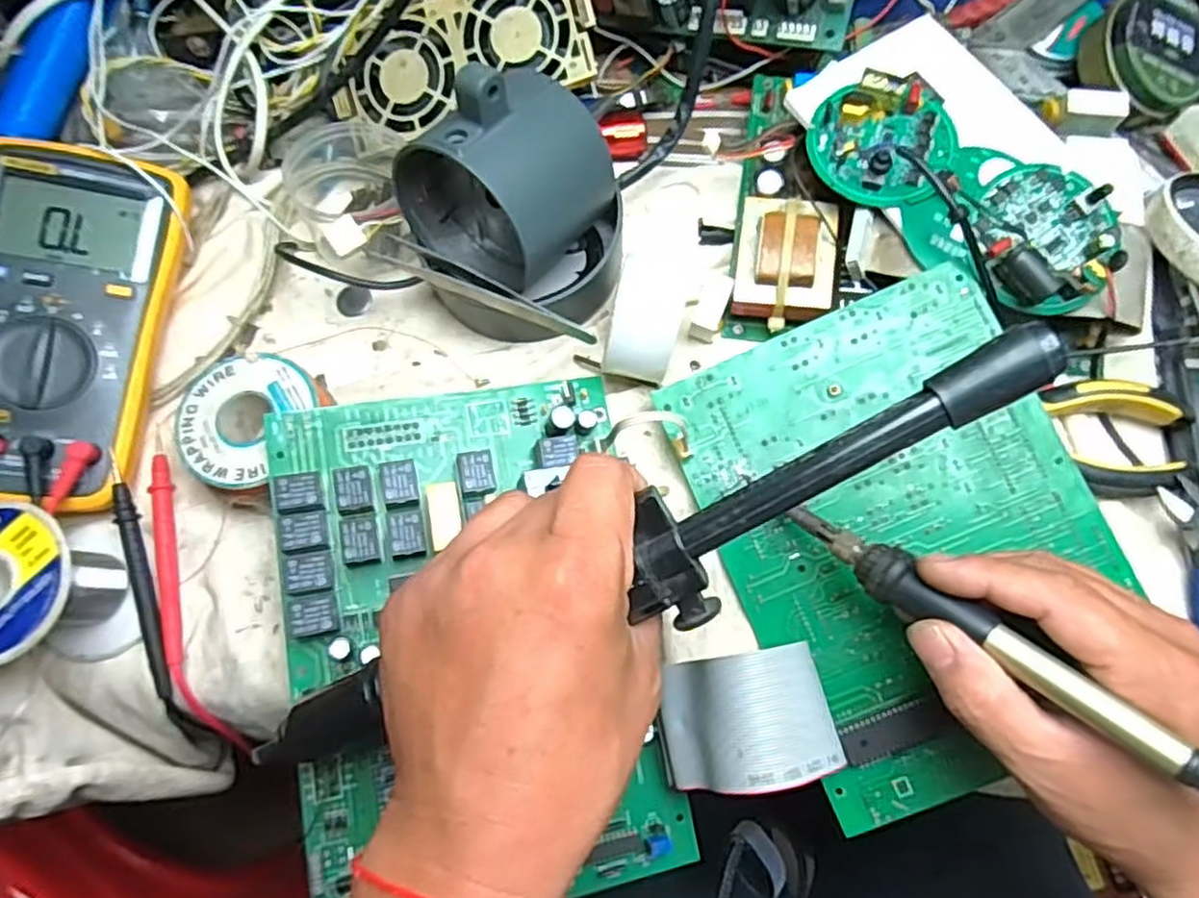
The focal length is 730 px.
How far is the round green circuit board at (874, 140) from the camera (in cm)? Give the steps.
Edge pixels: (804, 139), (958, 139)
Real span ≈ 7.5 cm
Span in the image = 958 - 804 = 154 px
Depth = focal length · real span / span in the image = 730 · 7.5 / 154 = 35.6 cm
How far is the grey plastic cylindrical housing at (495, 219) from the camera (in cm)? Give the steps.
Edge pixels: (509, 68), (509, 341)
Real span ≈ 12.7 cm
Span in the image = 341 - 68 = 273 px
Depth = focal length · real span / span in the image = 730 · 12.7 / 273 = 34.0 cm
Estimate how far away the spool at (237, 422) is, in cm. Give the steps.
Edge pixels: (283, 356), (198, 480)
Real span ≈ 7.2 cm
Span in the image = √((283 - 198)² + (480 - 356)²) = 150 px
Depth = focal length · real span / span in the image = 730 · 7.2 / 150 = 35.0 cm
